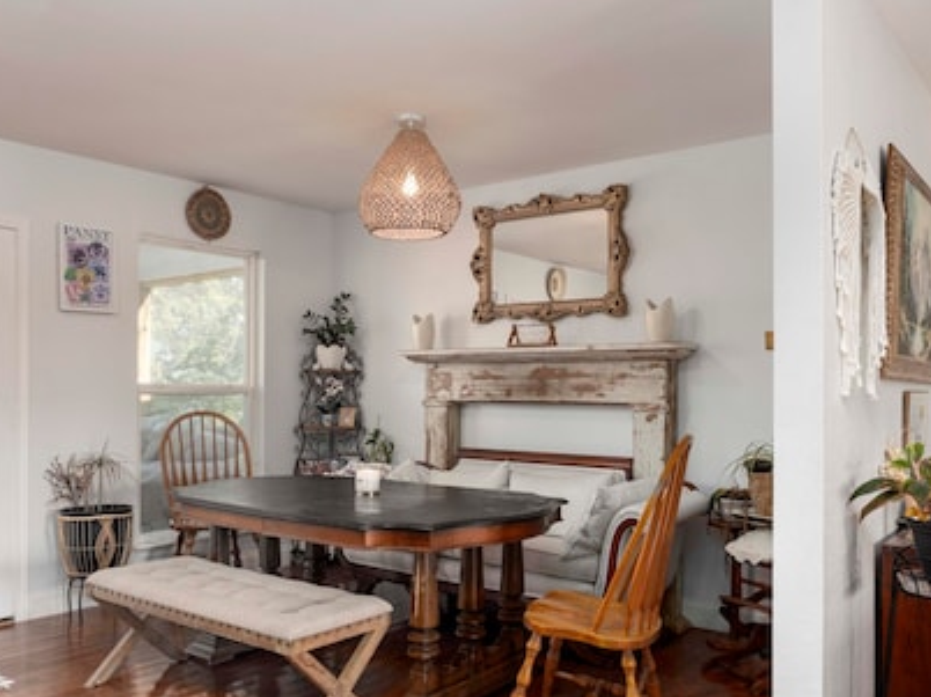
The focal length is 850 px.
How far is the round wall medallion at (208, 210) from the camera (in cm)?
501.6
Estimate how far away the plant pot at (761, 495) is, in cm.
344.9
